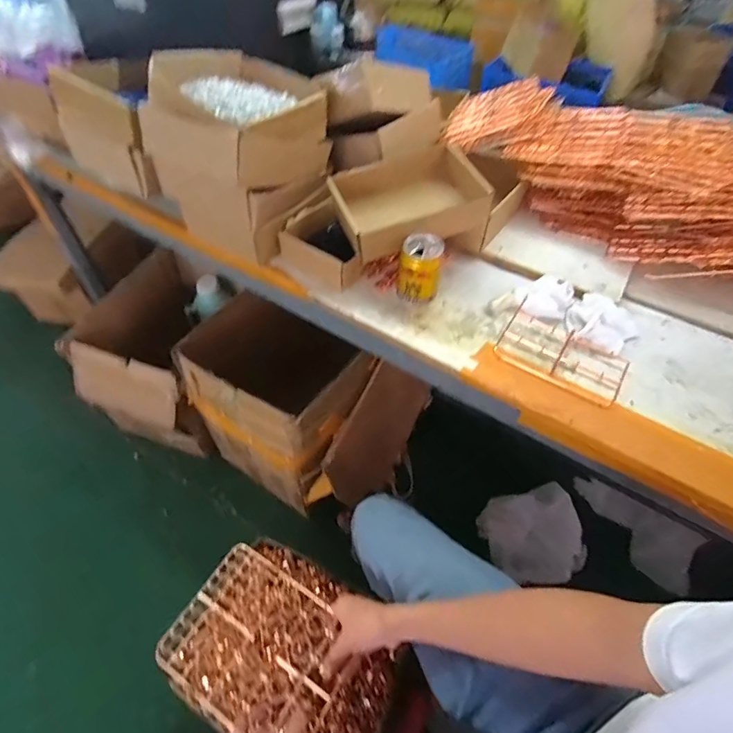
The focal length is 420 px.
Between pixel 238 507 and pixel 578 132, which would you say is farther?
pixel 238 507

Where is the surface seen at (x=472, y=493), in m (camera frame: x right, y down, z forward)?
(0.296, 0.356, 1.167)

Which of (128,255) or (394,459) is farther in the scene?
(128,255)

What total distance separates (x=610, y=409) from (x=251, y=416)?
626 mm

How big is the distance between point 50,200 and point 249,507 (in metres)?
0.949

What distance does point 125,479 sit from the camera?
3.685ft

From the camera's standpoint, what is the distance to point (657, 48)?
73.19 inches

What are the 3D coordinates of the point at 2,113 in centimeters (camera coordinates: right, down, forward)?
(-71.2, -49.5, 81.5)

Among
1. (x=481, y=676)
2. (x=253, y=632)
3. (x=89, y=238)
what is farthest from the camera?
(x=89, y=238)

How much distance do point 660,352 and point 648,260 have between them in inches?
6.28

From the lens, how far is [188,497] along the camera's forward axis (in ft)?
3.723

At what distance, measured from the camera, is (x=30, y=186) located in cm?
101.1

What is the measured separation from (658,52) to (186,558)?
2.680 meters

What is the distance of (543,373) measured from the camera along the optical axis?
569 mm

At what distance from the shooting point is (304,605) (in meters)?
0.576

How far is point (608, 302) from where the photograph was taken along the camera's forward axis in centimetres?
61.5

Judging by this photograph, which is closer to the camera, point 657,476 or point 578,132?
point 657,476

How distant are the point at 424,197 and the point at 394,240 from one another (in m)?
0.096

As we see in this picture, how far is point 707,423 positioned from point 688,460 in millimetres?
67

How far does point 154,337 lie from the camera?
127.9 cm

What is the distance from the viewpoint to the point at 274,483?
39.74 inches

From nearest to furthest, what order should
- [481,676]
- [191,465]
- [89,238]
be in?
[481,676], [191,465], [89,238]

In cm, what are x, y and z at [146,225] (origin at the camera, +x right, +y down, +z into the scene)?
(-42.5, -27.2, 80.6)
